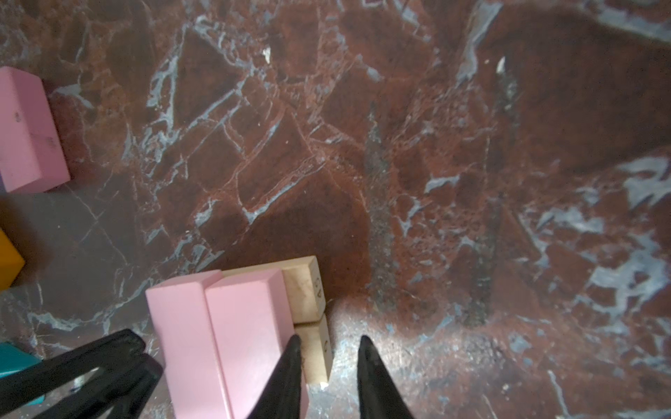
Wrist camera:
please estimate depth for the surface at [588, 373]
99 mm from the camera.
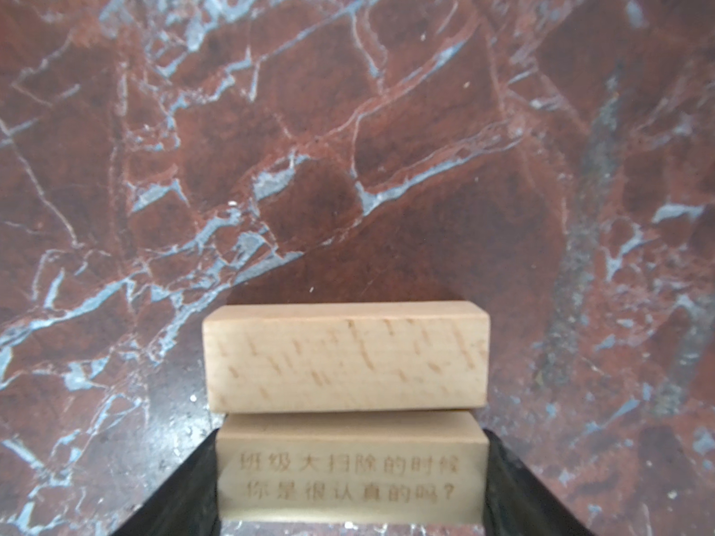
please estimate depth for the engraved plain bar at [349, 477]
77 mm from the camera.
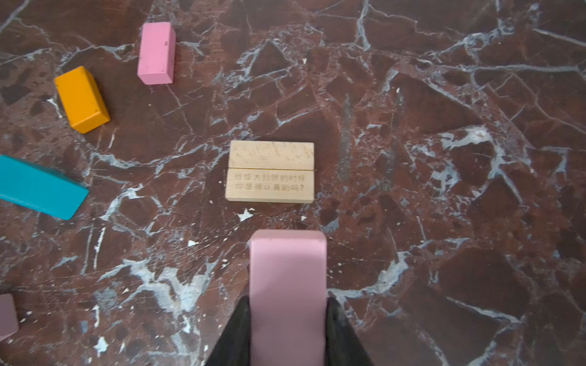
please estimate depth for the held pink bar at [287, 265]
86 mm from the camera.
